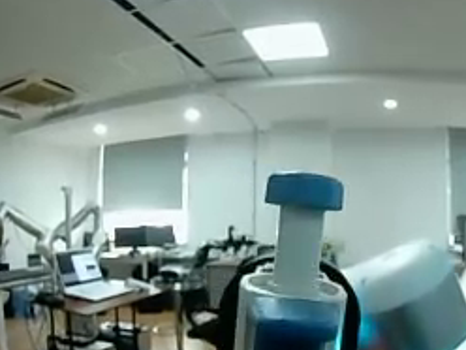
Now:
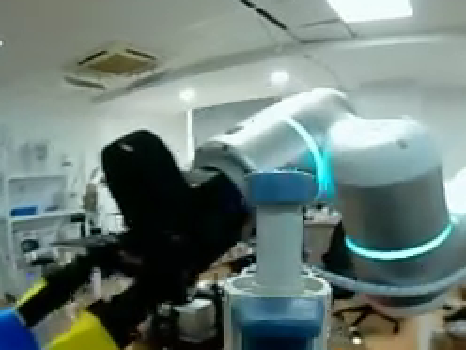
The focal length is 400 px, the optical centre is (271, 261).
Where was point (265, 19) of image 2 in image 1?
[183, 55]
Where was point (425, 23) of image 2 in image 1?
[341, 63]
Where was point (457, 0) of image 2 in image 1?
[374, 42]
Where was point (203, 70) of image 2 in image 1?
[119, 104]
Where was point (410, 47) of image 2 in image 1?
[325, 87]
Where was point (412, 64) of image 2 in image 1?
[325, 106]
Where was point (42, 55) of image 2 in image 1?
out of view
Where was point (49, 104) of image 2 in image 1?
out of view
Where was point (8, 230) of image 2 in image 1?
out of view
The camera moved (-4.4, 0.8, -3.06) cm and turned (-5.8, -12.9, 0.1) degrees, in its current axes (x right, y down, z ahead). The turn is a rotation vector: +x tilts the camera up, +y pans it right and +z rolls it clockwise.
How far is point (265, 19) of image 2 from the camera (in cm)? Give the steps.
Match in image 1: (183, 55)
Lens distortion: too large to triangulate
Estimated depth ~ 302.0 cm
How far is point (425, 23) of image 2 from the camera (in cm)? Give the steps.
Match in image 1: (341, 63)
Lens distortion: too large to triangulate
Estimated depth ~ 293.6 cm
